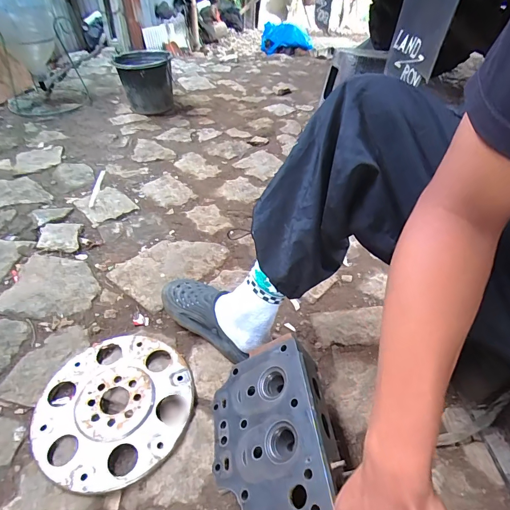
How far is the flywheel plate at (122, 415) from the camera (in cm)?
62.0
